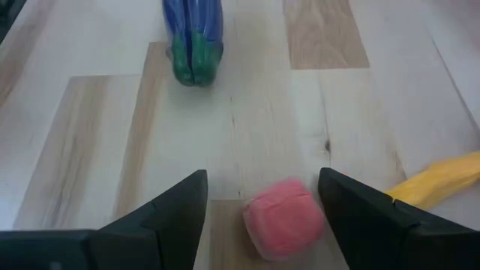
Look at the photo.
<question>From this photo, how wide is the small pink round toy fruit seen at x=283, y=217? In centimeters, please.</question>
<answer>2.7 centimeters</answer>
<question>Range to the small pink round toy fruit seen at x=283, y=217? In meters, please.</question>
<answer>0.083 meters</answer>
